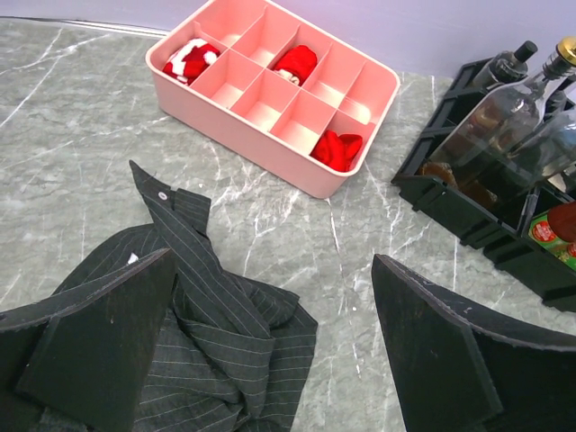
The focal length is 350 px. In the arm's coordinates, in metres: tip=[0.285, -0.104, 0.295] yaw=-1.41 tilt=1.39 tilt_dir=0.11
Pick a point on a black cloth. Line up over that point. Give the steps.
Black cloth: at (208, 334)
Going straight down, the gripper lands at: (226, 335)
Offset right in the picture ~ -0.015 m
Offset up in the picture ~ 0.000 m
Picture right, in the arm's axes = (cos(yaw), sin(yaw)) = (cos(-1.41), sin(-1.41)) = (0.160, -0.987)
Picture up, in the arm's axes = (-sin(yaw), cos(yaw)) = (0.987, 0.160)
Move = offset right * picture right + offset up * picture up = -0.015 * (0.160, -0.987) + 0.000 * (0.987, 0.160) = (-0.002, 0.015) m
Goal = tip + move = (0.285, -0.104) + (-0.002, 0.015) = (0.283, -0.089) m
Length of the move = sqrt((-0.002)**2 + 0.015**2) = 0.015 m
Lined up before moving (within 0.02 m)? 0.015 < 0.02, so yes
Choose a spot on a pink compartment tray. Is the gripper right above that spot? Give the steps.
Pink compartment tray: at (262, 135)
Going straight down, the gripper lands at: (226, 335)
Offset right in the picture ~ 0.023 m
Offset up in the picture ~ 0.242 m
Picture right, in the arm's axes = (cos(yaw), sin(yaw)) = (cos(-1.41), sin(-1.41)) = (0.160, -0.987)
Picture up, in the arm's axes = (-sin(yaw), cos(yaw)) = (0.987, 0.160)
Move = offset right * picture right + offset up * picture up = 0.023 * (0.160, -0.987) + 0.242 * (0.987, 0.160) = (0.243, 0.016) m
Goal = tip + move = (0.285, -0.104) + (0.243, 0.016) = (0.528, -0.088) m
Length of the move = sqrt(0.243**2 + 0.016**2) = 0.244 m
Lined up (within 0.02 m)? 0.244 >= 0.02, so no
